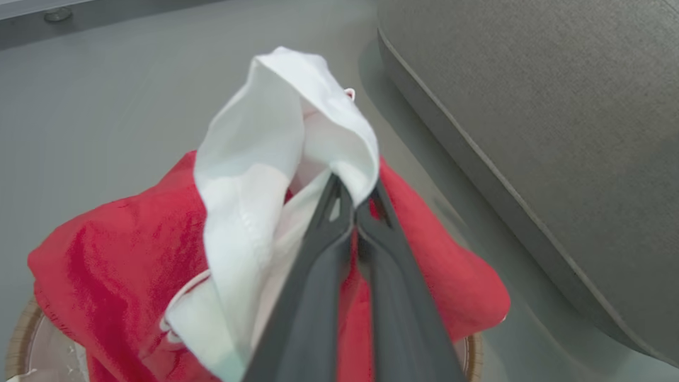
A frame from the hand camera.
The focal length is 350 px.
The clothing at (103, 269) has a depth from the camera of 23.1 cm.
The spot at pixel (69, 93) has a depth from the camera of 44.3 cm.
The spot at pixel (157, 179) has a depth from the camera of 42.6 cm.
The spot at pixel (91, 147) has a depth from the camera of 42.3 cm.
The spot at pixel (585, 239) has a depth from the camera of 33.7 cm.
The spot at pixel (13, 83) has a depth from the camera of 43.1 cm.
